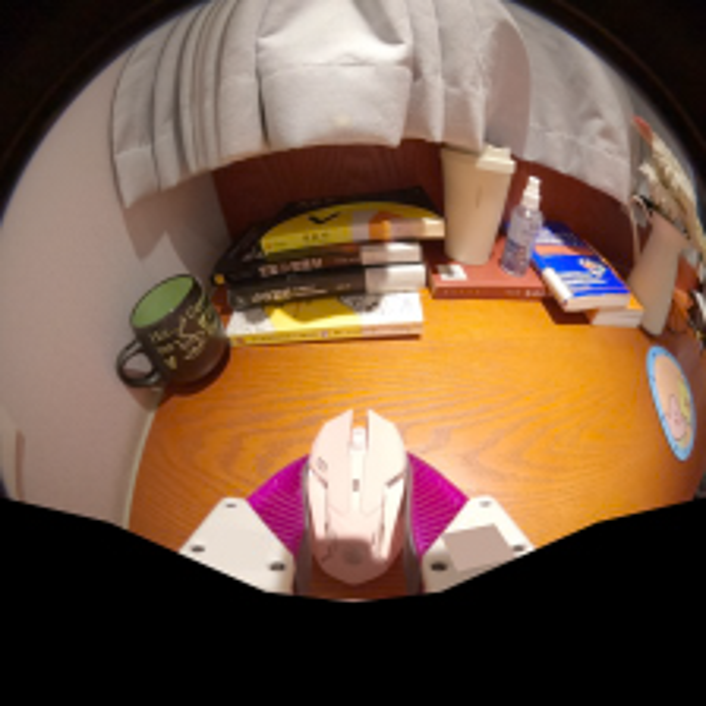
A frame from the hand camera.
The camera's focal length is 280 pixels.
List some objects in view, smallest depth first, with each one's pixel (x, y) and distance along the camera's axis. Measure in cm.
black mug: [178, 326], 20.3 cm
white cup: [477, 184], 23.6 cm
clear spray bottle: [524, 228], 25.3 cm
book: [386, 313], 27.2 cm
book: [351, 222], 27.7 cm
book: [316, 285], 27.9 cm
book: [234, 272], 28.4 cm
book: [449, 278], 30.7 cm
book: [247, 247], 31.2 cm

